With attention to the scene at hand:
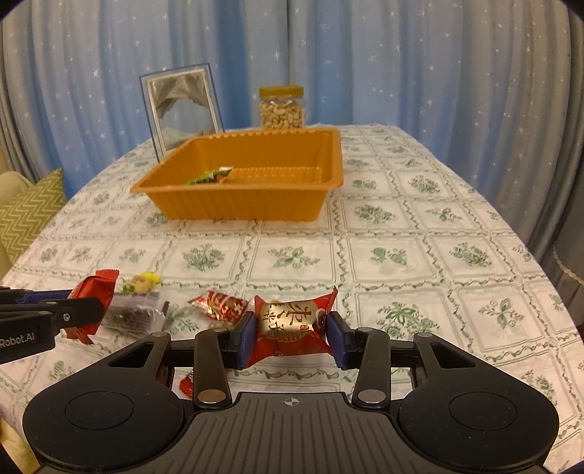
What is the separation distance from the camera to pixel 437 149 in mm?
841

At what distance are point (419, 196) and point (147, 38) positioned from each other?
3.085ft

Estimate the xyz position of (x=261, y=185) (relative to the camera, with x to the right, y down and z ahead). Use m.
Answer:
(-0.031, -0.071, 0.283)

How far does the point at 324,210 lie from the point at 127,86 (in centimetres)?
89.3

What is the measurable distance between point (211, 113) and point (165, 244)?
40.6 centimetres

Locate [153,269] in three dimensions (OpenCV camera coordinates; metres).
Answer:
(-0.153, 0.019, 0.276)

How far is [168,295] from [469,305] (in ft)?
0.94

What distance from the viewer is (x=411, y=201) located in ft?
1.17

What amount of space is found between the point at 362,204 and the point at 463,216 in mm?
146

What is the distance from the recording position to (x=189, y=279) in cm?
26.2

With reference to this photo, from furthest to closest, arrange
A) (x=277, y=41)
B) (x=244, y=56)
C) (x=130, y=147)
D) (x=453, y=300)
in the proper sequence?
(x=130, y=147) > (x=244, y=56) > (x=277, y=41) > (x=453, y=300)

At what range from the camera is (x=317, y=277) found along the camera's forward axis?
0.836 feet

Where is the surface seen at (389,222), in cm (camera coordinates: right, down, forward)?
(12.2, -3.7, 32.1)

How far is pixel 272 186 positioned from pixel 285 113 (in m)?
0.30

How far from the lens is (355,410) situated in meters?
0.05

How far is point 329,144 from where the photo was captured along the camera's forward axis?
404 mm

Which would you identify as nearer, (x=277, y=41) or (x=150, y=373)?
(x=150, y=373)

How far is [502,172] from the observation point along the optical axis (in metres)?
0.86

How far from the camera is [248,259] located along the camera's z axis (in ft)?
0.93

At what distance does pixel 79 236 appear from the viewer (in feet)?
1.14

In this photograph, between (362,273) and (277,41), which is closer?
(362,273)

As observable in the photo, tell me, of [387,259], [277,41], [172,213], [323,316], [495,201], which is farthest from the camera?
[495,201]

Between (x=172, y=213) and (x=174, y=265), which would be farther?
(x=172, y=213)
